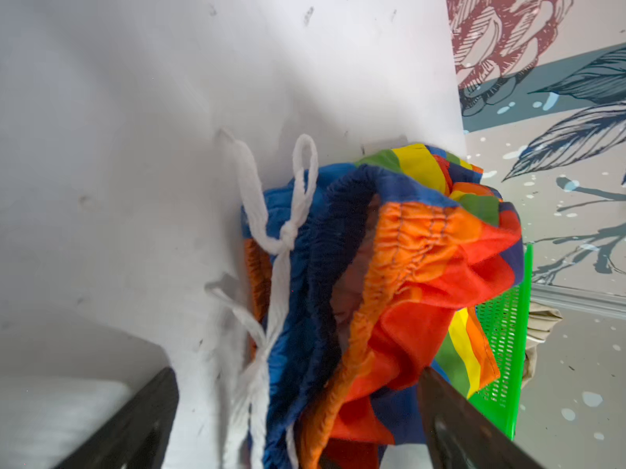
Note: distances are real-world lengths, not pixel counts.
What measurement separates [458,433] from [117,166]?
0.12 metres

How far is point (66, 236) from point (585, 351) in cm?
102.5

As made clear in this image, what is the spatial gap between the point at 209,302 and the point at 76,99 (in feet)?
0.24

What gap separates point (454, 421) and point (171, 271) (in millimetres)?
97

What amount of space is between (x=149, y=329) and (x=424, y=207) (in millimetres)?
101

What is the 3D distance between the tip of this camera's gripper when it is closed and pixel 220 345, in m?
0.04

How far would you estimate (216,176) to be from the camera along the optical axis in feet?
0.33

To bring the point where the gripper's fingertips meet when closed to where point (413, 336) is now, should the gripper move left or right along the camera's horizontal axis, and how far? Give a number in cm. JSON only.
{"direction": "right", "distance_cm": 5.6}

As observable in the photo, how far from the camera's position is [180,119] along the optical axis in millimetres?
88

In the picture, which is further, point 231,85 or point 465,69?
point 465,69

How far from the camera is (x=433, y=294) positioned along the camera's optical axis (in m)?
0.12

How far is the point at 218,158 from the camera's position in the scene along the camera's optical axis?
0.332ft

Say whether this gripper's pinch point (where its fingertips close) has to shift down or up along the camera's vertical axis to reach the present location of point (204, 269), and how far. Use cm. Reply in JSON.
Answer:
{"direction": "up", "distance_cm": 3.6}

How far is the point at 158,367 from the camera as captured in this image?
9.0 centimetres

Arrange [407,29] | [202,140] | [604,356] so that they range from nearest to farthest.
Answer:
[202,140] → [407,29] → [604,356]

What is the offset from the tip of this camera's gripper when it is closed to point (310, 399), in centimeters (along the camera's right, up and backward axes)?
(0.6, -1.7, -1.9)

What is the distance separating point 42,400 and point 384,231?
108 millimetres

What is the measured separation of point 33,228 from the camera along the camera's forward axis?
6.2 centimetres

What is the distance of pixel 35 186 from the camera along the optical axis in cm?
6.2

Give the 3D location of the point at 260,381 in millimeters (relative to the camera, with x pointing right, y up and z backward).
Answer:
(-22, -55, -106)

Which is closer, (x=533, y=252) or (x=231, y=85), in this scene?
(x=231, y=85)

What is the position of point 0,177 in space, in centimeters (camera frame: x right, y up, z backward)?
(-7.4, 1.3, -5.7)

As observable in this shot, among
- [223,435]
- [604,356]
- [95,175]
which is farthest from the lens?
[604,356]

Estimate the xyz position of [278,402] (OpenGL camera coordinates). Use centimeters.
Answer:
(-1.5, -6.7, -11.4)

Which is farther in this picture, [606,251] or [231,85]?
[606,251]

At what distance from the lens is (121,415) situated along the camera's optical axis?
0.07 m

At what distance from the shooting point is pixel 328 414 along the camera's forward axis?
10.8 centimetres
